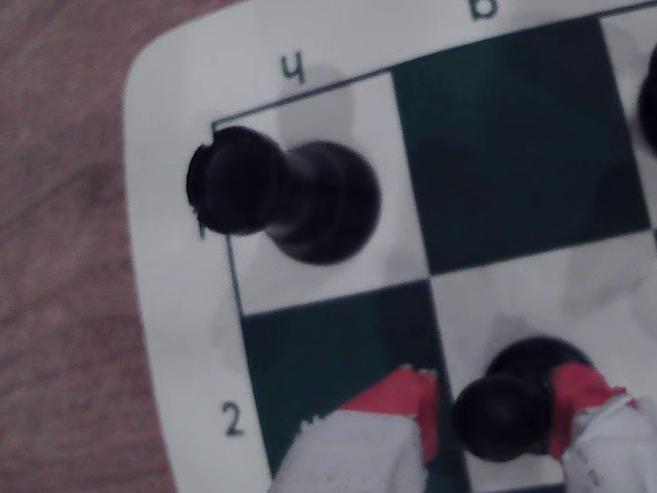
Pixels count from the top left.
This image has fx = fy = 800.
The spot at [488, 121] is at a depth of 0.130 m.
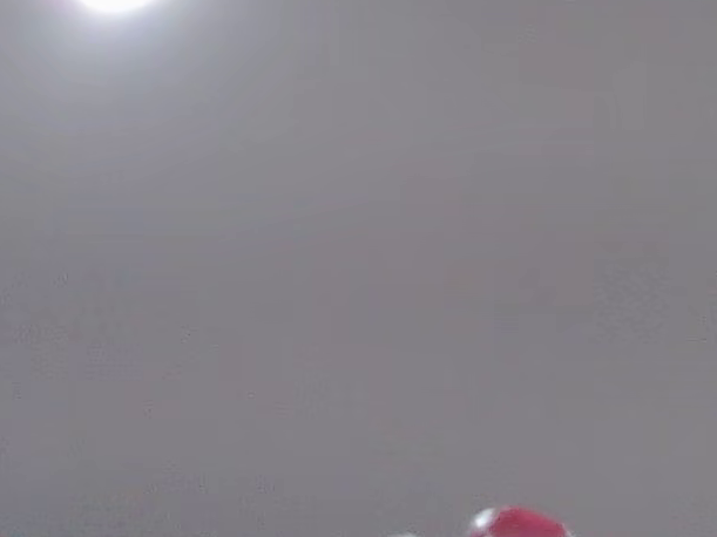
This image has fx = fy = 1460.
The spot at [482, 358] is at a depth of 0.680 m.
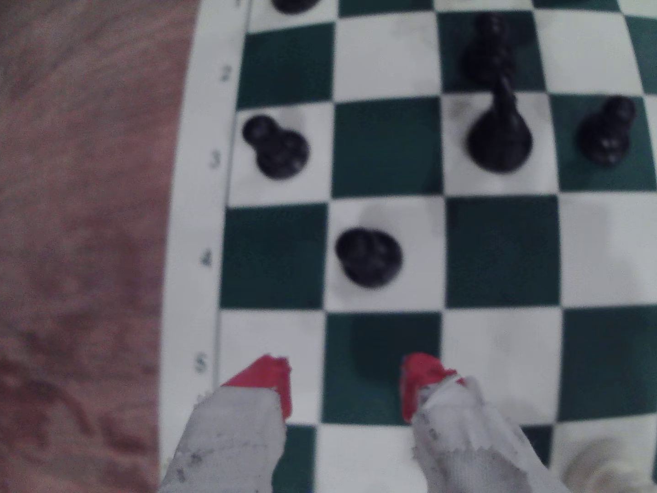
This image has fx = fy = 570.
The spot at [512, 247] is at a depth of 0.168 m.
